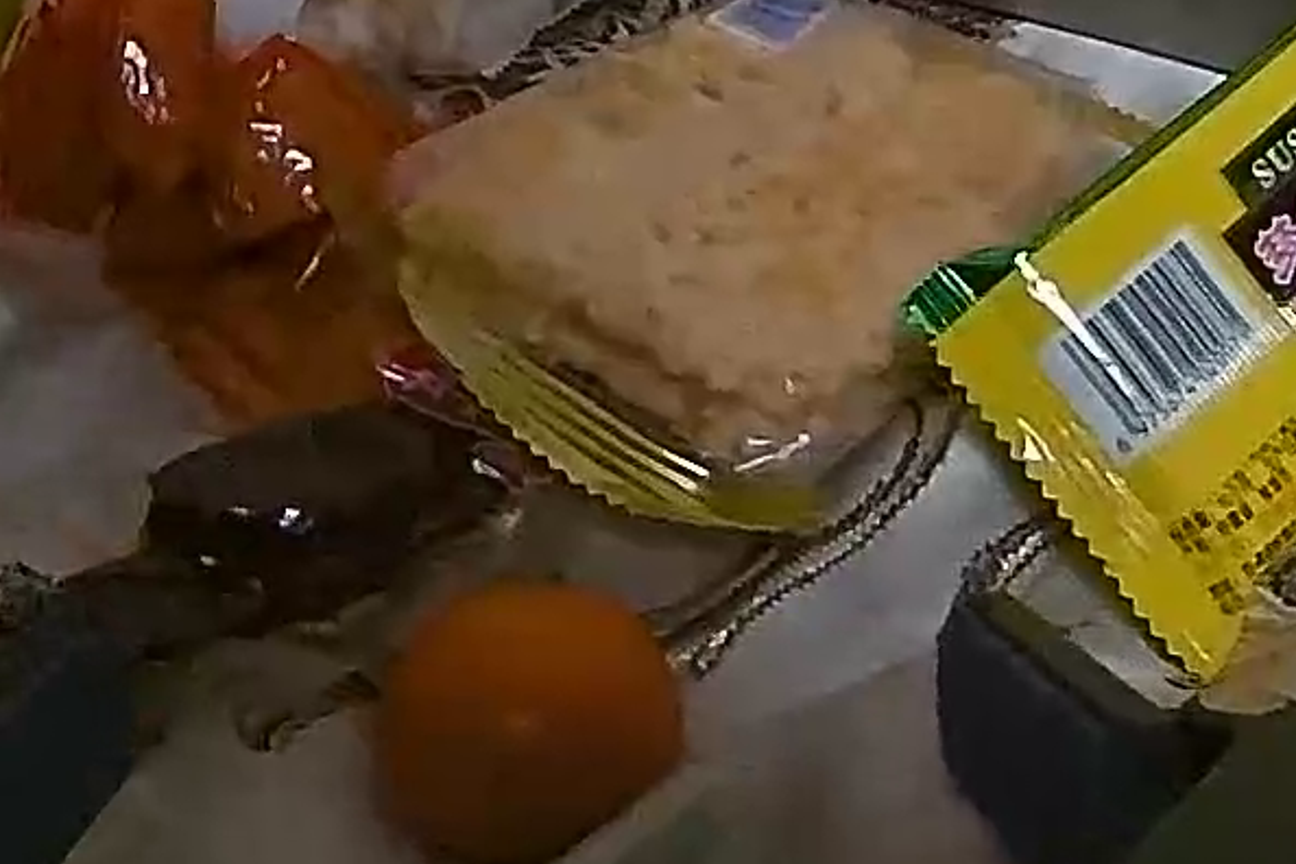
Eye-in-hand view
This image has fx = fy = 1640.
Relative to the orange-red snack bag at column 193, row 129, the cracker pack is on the right in the image.
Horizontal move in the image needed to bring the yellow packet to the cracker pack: left.
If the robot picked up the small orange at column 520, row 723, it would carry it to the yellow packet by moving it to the right in the frame.
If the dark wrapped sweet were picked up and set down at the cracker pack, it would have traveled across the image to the right.
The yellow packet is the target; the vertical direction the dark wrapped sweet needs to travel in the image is up.
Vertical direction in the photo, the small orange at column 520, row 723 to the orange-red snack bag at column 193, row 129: up.
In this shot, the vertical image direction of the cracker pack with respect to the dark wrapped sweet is up.
